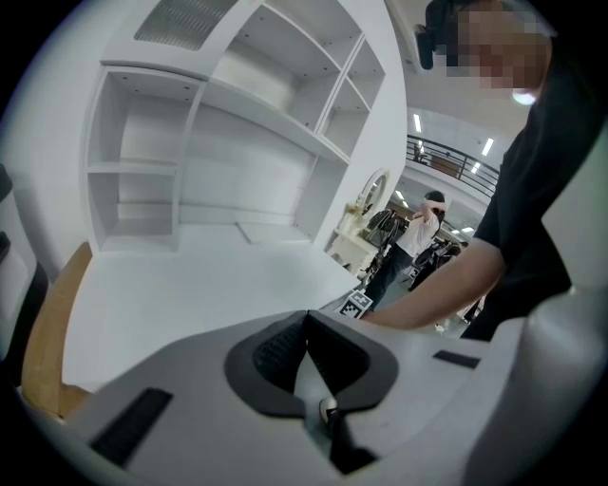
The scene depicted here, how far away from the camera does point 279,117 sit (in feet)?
1.23

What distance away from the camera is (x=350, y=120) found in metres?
0.63

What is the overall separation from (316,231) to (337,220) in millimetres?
623

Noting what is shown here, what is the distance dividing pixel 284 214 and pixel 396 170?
75.56 inches

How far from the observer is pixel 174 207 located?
31.9 cm

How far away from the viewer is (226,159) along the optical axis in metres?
0.53

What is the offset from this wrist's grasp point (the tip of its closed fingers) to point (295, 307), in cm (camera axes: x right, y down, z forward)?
(-3.2, 13.8, 29.8)

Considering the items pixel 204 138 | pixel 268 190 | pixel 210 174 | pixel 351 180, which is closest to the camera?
pixel 204 138

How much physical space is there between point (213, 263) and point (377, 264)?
1.48m

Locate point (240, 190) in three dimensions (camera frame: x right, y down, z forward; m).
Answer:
(-0.308, -0.258, 0.644)

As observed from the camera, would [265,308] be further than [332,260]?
No

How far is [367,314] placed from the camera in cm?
36.8

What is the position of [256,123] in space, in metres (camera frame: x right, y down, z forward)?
(-0.207, -0.526, 0.508)

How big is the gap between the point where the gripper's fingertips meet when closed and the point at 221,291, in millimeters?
343

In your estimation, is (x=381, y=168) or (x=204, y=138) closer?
(x=204, y=138)

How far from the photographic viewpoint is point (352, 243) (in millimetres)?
1329

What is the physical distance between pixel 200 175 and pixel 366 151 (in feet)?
4.10

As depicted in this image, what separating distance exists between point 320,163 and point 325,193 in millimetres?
195

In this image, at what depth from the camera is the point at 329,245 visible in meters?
1.56

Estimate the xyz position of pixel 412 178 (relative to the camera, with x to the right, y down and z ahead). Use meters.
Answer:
(3.050, -1.807, 3.272)

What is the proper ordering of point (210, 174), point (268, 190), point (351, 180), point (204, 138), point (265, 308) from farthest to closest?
point (351, 180) → point (268, 190) → point (210, 174) → point (204, 138) → point (265, 308)

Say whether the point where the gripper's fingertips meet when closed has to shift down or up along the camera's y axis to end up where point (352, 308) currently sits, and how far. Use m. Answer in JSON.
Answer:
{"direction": "down", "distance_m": 0.136}

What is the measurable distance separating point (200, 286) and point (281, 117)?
561 mm

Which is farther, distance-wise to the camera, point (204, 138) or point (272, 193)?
point (272, 193)

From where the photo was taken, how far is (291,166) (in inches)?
29.34

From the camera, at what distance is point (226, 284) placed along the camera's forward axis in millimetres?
377

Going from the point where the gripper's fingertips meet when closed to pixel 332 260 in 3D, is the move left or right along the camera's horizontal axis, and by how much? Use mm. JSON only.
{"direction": "right", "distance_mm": 151}
